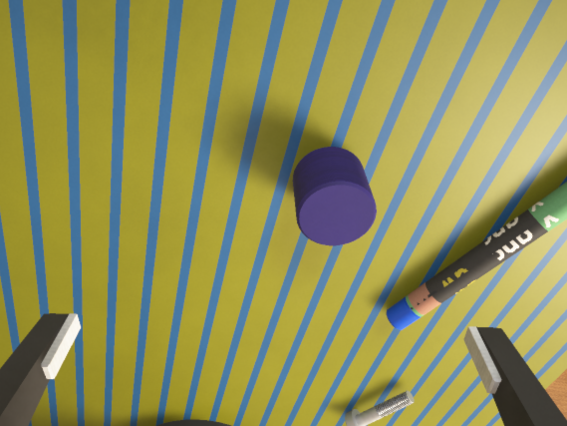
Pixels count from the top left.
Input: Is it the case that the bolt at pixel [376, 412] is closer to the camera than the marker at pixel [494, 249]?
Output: No.
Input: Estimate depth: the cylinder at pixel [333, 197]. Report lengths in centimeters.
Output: 16.2
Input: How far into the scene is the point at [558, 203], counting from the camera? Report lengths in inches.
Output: 7.5
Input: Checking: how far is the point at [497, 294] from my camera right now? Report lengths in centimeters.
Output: 23.5
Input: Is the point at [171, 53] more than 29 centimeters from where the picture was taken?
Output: No.
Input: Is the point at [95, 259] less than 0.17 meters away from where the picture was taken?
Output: No.
